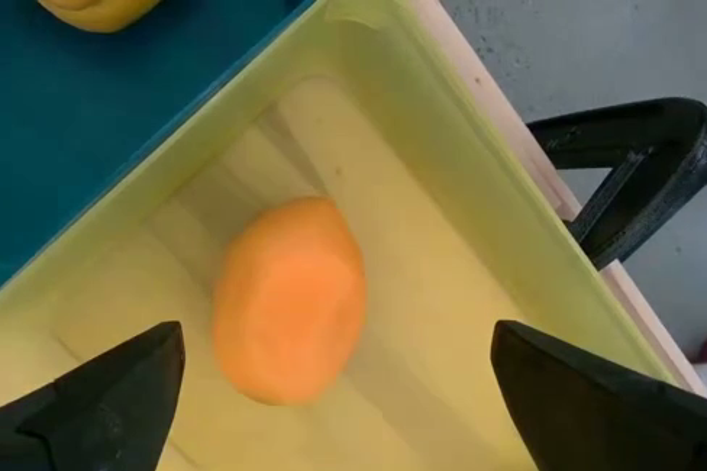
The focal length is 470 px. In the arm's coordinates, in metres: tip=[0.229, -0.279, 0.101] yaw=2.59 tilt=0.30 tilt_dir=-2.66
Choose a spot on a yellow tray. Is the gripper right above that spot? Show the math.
Yellow tray: at (345, 122)
Where the gripper would land: (310, 310)
Gap right in the image ≈ 0.027 m
Gap up in the image ≈ 0.071 m
Image right, in the arm's axes = (cos(yaw), sin(yaw)) = (cos(2.59), sin(2.59)) = (-0.852, 0.524)
Image up, in the arm's axes = (-sin(yaw), cos(yaw)) = (-0.524, -0.852)
Move = gap right × image right + gap up × image up = 0.027 × (-0.852, 0.524) + 0.071 × (-0.524, -0.852) = (-0.060, -0.046) m
Goal = tip + move = (0.229, -0.279) + (-0.060, -0.046) = (0.169, -0.325) m
Distance to move = √((-0.060)² + (-0.046)²) = 0.076 m
Lined up (within 0.02 m)? 0.076 ≥ 0.02, so no
